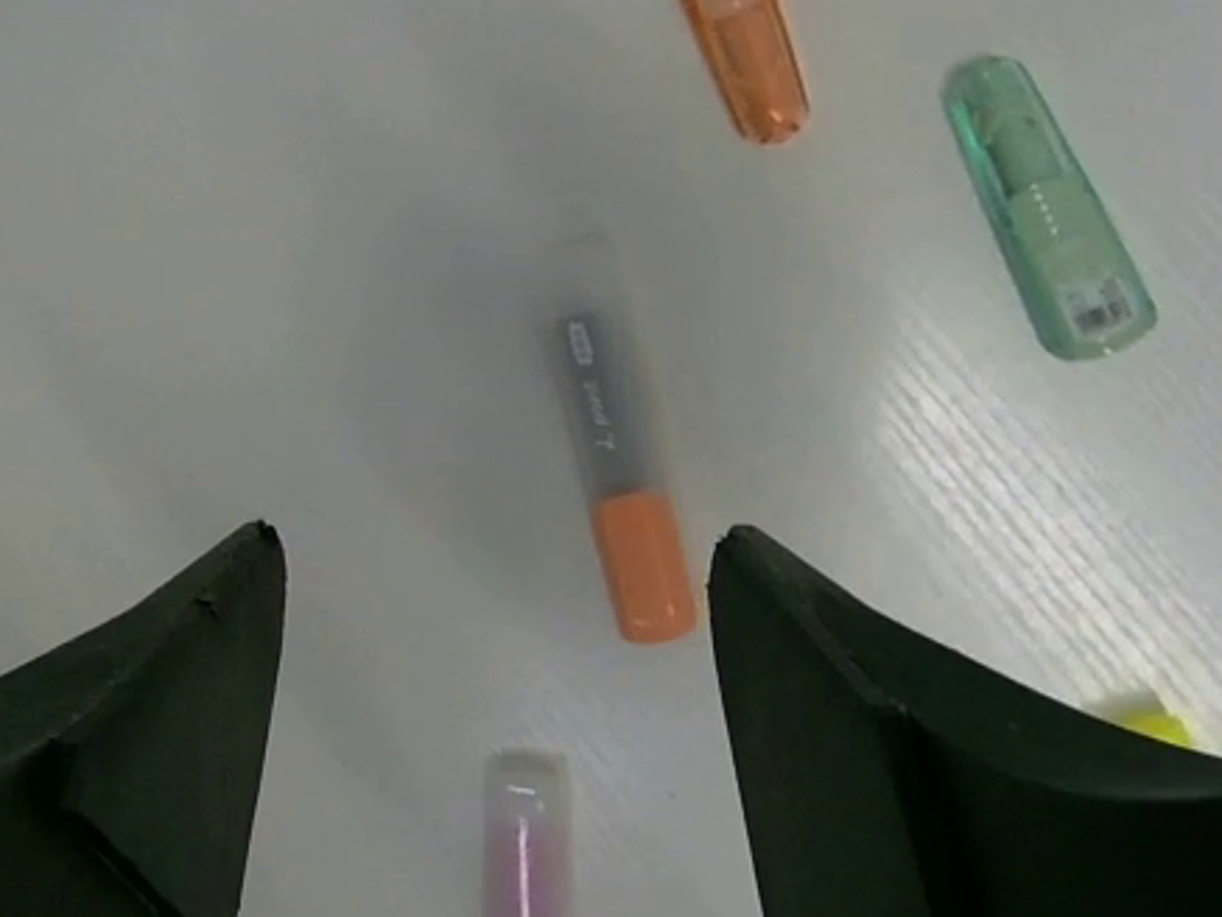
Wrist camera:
Measured along its longest side, the orange cap at (638, 526) is about 43 millimetres.
The real width of the highlighter at (599, 376) is roughly 23 millimetres.
The orange cap at (638, 526) is roughly 23 millimetres across.
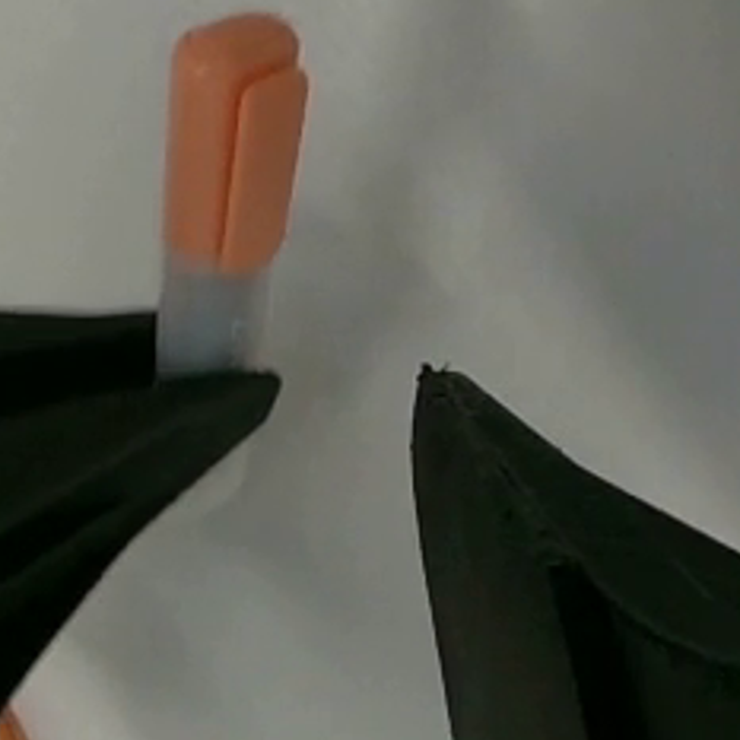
The real width of the orange-capped highlighter at (239, 84) is roughly 22 millimetres.
